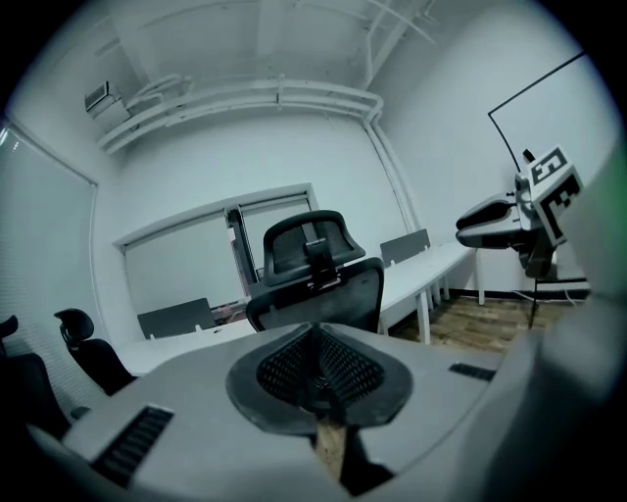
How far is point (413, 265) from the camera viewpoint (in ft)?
3.957

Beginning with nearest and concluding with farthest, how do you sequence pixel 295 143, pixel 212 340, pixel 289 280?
1. pixel 289 280
2. pixel 212 340
3. pixel 295 143

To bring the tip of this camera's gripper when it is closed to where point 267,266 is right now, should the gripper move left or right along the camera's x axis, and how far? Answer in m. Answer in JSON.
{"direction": "left", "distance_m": 0.150}

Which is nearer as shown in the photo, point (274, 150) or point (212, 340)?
point (212, 340)

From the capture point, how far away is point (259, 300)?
16.58 inches

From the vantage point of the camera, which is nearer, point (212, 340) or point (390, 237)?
point (212, 340)

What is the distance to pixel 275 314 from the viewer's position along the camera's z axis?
0.437m

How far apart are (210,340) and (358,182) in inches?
79.37

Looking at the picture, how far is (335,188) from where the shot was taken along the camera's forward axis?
1508 millimetres

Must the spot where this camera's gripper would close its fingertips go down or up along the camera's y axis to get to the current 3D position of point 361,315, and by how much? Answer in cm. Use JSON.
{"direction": "down", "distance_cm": 20.6}

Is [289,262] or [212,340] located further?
[212,340]

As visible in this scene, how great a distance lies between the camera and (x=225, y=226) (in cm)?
132.2

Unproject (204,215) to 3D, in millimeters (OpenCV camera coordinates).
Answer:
(-1095, -357, 1267)

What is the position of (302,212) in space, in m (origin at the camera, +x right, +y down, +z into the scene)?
(-0.125, -0.422, 1.588)

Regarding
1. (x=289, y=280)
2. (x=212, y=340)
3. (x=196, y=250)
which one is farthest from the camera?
(x=196, y=250)

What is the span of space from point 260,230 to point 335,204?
82.0cm

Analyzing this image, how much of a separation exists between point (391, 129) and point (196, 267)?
3068 mm

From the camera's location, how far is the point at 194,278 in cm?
118.3

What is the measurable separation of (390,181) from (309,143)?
1.161m

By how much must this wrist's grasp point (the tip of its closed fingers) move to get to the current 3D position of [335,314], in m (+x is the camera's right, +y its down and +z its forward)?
(0.070, 0.174, 0.392)

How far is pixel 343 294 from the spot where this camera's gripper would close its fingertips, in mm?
402

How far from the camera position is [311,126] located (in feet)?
5.080

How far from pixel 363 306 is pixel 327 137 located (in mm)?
1941

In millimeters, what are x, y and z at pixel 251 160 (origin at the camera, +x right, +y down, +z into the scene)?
(-637, -926, 1311)

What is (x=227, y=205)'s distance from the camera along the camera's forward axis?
4.293 ft

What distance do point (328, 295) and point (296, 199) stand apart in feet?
4.403

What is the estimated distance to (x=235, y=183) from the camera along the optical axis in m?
1.248
